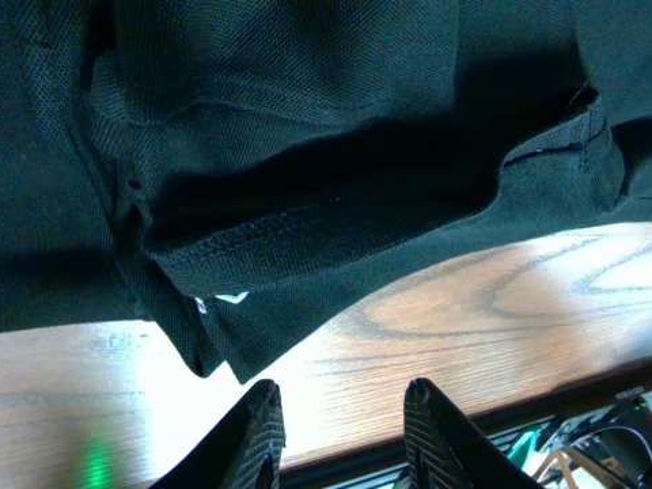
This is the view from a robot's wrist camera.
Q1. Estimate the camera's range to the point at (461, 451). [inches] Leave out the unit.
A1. 2.4

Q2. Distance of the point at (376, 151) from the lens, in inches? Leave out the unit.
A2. 6.6

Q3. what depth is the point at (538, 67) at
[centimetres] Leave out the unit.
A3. 18.1

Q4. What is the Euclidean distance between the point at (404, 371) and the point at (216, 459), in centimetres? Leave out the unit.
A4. 26.0

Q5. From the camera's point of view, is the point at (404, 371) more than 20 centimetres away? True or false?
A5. true

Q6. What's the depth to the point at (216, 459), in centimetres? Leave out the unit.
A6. 6.1

